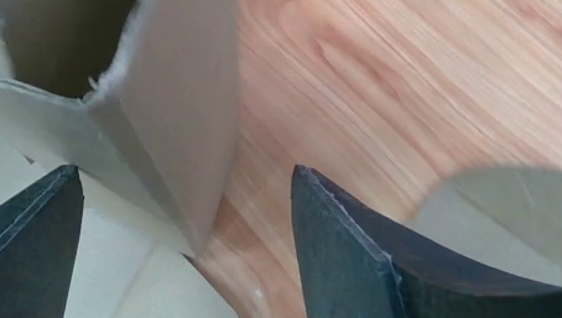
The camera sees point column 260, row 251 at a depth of 0.244 meters.
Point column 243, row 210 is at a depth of 0.248 meters.
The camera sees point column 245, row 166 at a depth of 0.252 meters.
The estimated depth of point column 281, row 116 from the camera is 0.257 meters.
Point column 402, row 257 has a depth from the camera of 0.089 meters.
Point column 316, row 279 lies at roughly 0.125 meters from the camera.
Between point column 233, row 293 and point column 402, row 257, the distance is 0.162 meters.
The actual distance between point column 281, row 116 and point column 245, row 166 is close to 0.029 meters.
